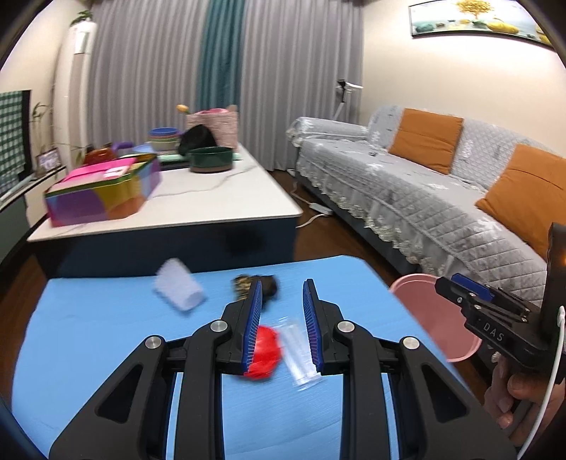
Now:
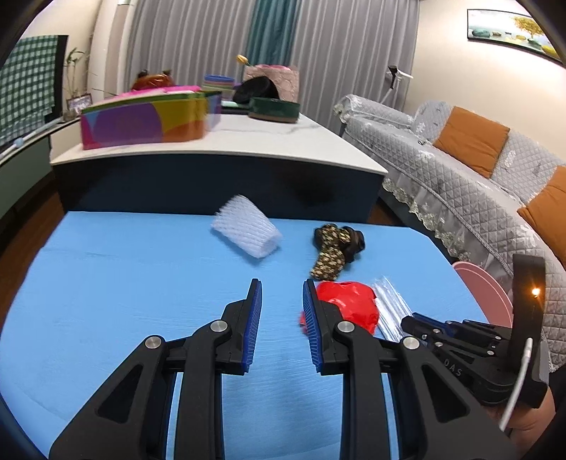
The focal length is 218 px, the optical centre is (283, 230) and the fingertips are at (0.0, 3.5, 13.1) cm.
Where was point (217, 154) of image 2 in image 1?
[146, 228]
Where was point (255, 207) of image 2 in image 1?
[184, 268]
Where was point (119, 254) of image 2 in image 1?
[90, 316]
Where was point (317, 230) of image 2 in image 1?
[233, 281]
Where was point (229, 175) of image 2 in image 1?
[162, 241]
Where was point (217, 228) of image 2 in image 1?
[157, 288]
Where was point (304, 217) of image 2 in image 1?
[229, 267]
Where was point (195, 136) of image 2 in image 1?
[132, 211]
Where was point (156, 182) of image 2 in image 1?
[109, 254]
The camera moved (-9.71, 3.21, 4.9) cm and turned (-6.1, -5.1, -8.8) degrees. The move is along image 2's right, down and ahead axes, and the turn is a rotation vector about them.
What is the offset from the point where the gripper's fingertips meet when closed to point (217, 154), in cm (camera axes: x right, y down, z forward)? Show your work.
In image 1: (146, 228)
Lens distortion: too large to triangulate
Estimated depth: about 25.9 cm
Right of the camera: about -8.5 cm
Down from the camera: about -9.8 cm
Offset = (right, down, depth) - fingertips = (-8.5, -9.8, 25.9) - (0.0, 3.5, 13.1) = (-8.5, -13.3, 12.8) cm
Between the fingers? no
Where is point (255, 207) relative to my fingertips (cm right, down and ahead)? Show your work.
In image 1: (184, 268)
Lens distortion: too large to triangulate
Estimated depth: about 28.5 cm
Right of the camera = (x - centre x) * depth / focal length = (255 - 283) * 28.5 / 218 = -3.7 cm
Down from the camera = (y - centre y) * depth / focal length = (207 - 230) * 28.5 / 218 = -3.0 cm
Offset = (right, down, depth) - fingertips = (-3.7, -3.0, 28.5) - (0.0, 3.5, 13.1) = (-3.7, -6.5, 15.4) cm
Between the fingers? no
